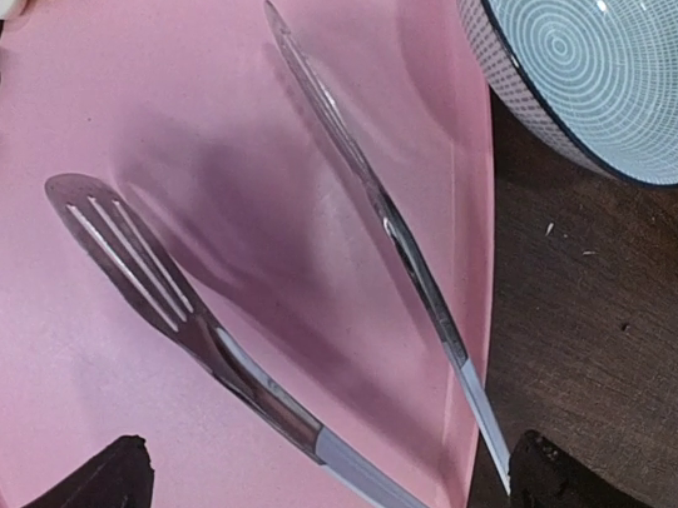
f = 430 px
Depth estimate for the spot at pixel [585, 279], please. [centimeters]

15.6 centimeters.

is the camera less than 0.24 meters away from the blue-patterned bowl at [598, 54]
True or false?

True.

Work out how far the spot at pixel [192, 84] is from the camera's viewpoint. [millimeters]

125 millimeters.

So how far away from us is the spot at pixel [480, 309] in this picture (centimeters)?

13.7 centimeters.

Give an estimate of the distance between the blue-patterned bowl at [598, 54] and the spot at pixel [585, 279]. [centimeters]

8.9 centimeters.

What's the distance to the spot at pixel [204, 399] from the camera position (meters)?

0.141 meters.

